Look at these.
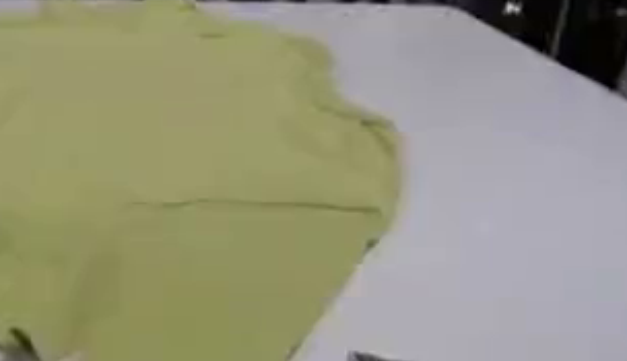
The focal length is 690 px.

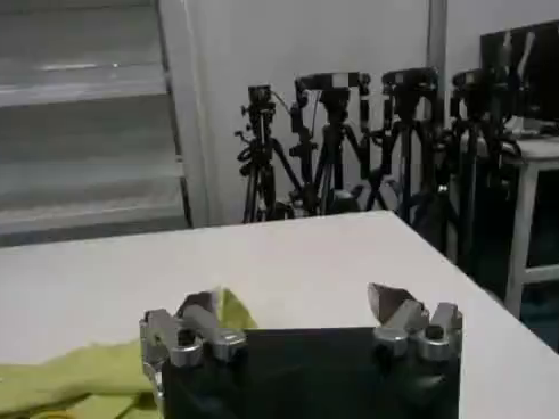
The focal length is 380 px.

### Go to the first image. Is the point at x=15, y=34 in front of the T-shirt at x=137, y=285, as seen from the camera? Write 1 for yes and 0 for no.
0

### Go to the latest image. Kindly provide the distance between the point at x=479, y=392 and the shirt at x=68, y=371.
approximately 39.0cm

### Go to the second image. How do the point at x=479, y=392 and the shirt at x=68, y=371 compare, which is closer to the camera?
the point at x=479, y=392

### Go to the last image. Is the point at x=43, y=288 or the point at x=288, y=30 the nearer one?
the point at x=43, y=288

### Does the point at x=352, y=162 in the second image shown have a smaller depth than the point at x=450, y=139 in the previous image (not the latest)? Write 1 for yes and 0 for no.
0

